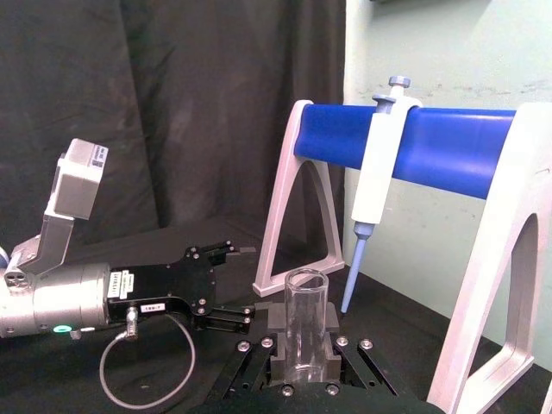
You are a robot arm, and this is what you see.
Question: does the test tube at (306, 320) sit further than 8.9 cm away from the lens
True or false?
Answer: True

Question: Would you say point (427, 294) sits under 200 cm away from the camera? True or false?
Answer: True

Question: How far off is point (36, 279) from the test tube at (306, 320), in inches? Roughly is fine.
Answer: 10 in

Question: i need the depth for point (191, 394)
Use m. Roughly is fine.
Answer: 0.34 m

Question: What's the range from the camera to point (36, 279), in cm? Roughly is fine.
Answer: 28 cm

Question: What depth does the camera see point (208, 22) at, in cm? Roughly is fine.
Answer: 67 cm

